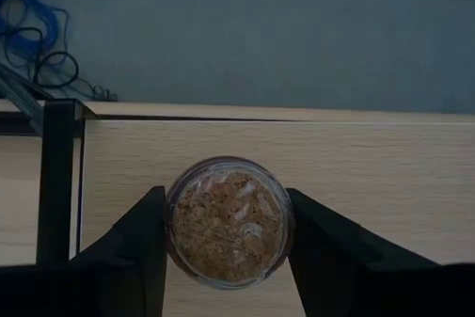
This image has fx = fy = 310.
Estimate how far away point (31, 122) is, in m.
0.26
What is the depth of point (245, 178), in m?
0.09
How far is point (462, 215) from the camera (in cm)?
14.2
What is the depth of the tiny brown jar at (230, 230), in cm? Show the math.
Physical size ≈ 3.9 cm
Endpoints: (230, 156), (230, 289)
Size in the image = 289 − 156 = 133 px
Distance from the camera = focal length × physical size / size in the image = 310 × 3.9 / 133 = 9.1 cm
